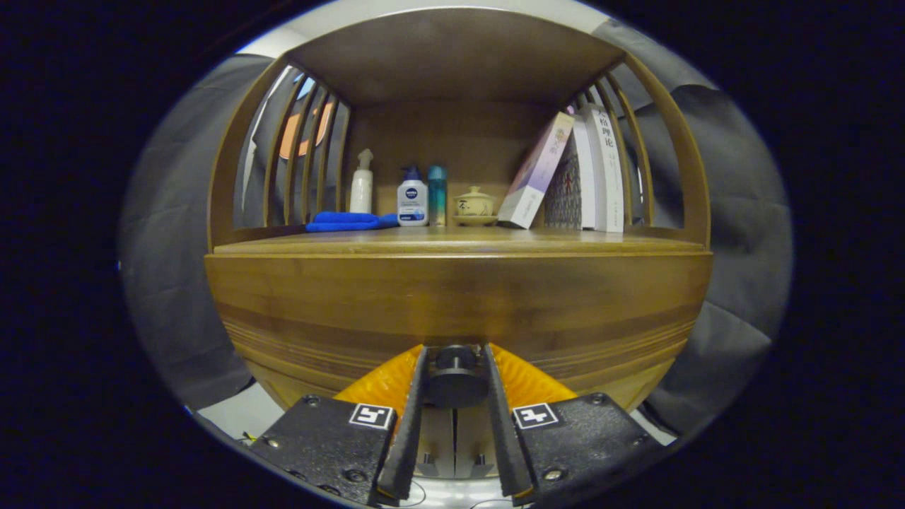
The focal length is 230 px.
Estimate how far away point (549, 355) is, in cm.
14.5
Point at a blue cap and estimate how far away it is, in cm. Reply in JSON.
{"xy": [435, 172], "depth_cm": 42.1}
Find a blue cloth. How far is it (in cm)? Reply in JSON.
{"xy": [331, 221], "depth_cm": 33.0}
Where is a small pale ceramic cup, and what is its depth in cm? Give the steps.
Pixel: (476, 202)
Edge pixels: (455, 200), (495, 200)
Span in pixels = 495 − 455 = 40 px
Physical span ≈ 7.1 cm
Distance from the camera = focal length × physical span / span in pixels = 230 × 7.1 / 40 = 40.8 cm
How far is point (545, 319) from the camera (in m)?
0.138
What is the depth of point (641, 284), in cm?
13.4
